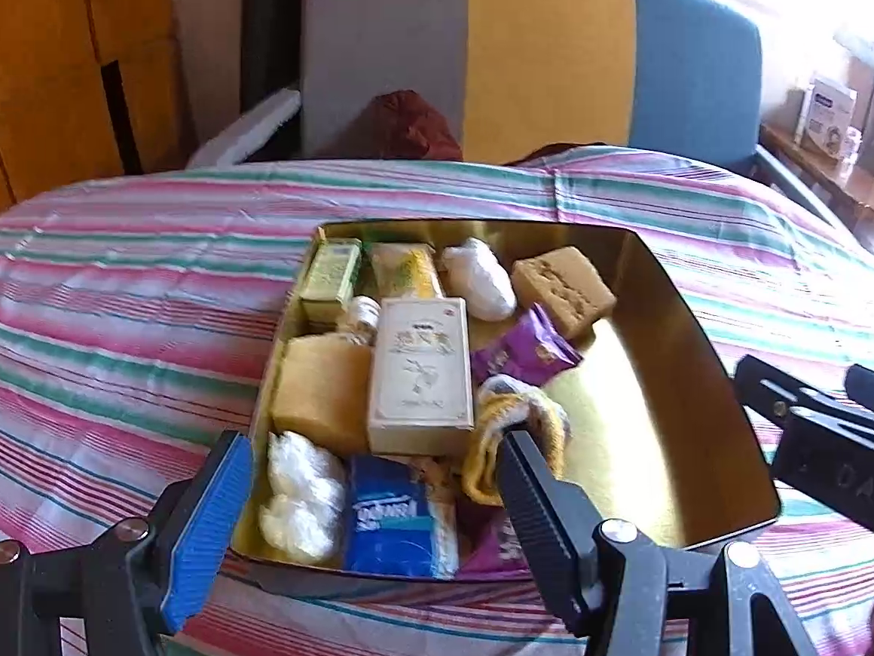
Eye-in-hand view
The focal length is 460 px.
Comparing the yellow sponge seen at (320, 390) and the green box, the more distant object is the green box.
Side to side, the width of the white carton is about 5.4 centimetres.
From the camera's viewpoint, the closer of the blue tissue pack and the tin is the blue tissue pack.
Between the brown sponge seen at (565, 289) and the purple packet, the one that lies farther from the camera is the brown sponge.
